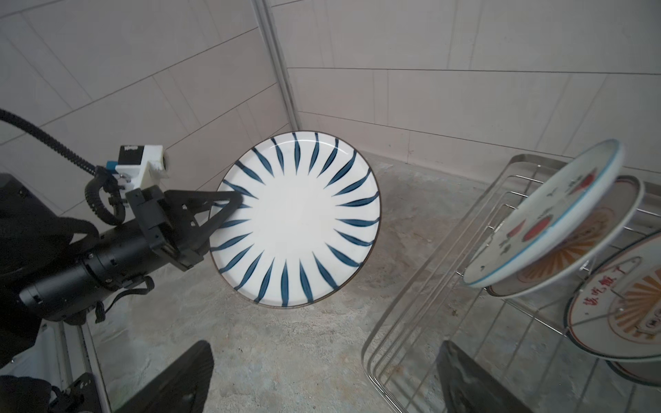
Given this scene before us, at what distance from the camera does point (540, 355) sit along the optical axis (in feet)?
0.962

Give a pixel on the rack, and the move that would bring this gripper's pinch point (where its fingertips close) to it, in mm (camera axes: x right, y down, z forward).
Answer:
(440,257), offset (215, 8, 312)

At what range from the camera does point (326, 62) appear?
1.950 feet

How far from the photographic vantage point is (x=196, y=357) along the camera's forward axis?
0.083 meters

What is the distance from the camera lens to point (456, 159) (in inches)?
20.78

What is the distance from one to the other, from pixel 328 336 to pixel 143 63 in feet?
2.067

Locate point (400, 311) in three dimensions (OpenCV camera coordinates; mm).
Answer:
(130, 131, 364)

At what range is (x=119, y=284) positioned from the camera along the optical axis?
0.773 feet

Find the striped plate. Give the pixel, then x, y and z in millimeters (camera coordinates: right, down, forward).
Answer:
(297, 221), at (-25, -1, 278)

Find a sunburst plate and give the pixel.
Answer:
(586, 246)

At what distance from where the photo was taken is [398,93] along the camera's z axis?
0.523 m

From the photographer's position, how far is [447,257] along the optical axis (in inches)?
15.89

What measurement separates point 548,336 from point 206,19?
0.842m

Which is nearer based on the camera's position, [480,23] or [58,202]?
[480,23]

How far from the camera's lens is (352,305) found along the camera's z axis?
387 millimetres

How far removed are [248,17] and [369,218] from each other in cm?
64.9

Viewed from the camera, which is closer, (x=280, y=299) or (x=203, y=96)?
(x=280, y=299)

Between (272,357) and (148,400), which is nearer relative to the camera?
(148,400)

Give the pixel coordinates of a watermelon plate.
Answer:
[543,214]

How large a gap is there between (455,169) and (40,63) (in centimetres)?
82.0

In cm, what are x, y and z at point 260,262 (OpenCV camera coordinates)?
(-6.6, 4.3, 26.6)
